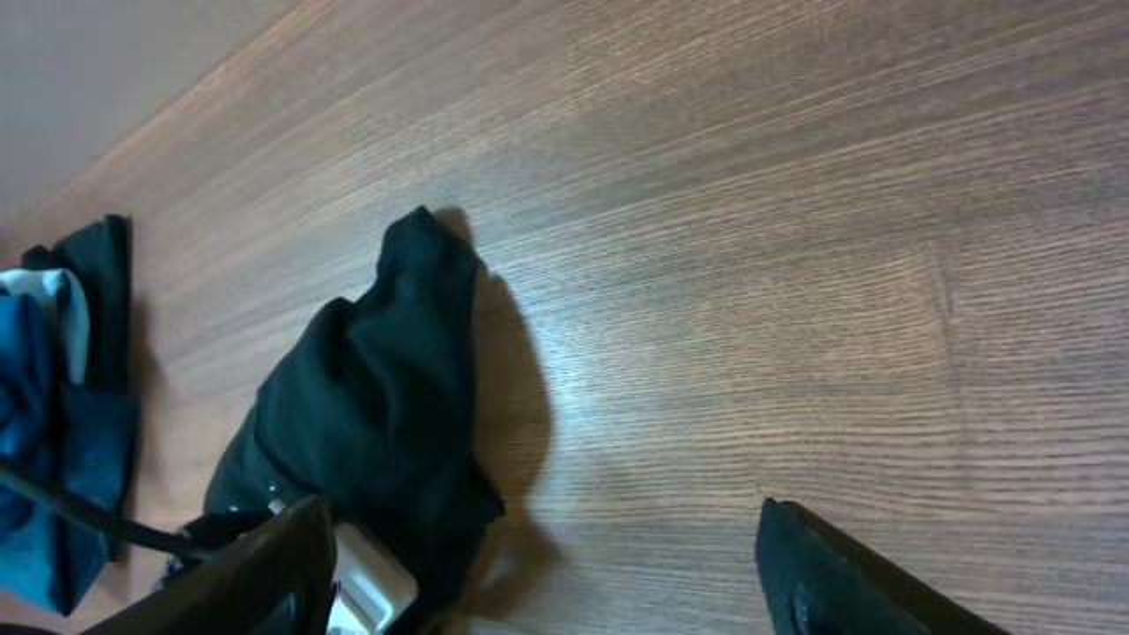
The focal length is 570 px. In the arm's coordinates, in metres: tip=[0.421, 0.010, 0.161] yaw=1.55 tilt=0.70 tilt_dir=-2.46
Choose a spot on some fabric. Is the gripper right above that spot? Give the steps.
Fabric: at (355, 433)
Spot straight below the gripper: (753, 428)
Offset right in the picture ≈ -0.162 m
Offset up in the picture ≈ -0.003 m
Picture right, in the arm's axes = (cos(yaw), sin(yaw)) = (cos(1.55), sin(1.55)) = (0.021, 1.000)
Picture up, in the arm's axes = (-sin(yaw), cos(yaw)) = (-1.000, 0.021)
Move = offset right · picture right + offset up · picture up = -0.162 · (0.021, 1.000) + (-0.003) · (-1.000, 0.021) = (0.000, -0.162) m
Goal = tip + move = (0.421, 0.010) + (0.000, -0.162) = (0.421, -0.152) m
Distance to move = √(0.000² + (-0.162)²) = 0.162 m
Lined up (within 0.02 m)? 0.162 ≥ 0.02, so no
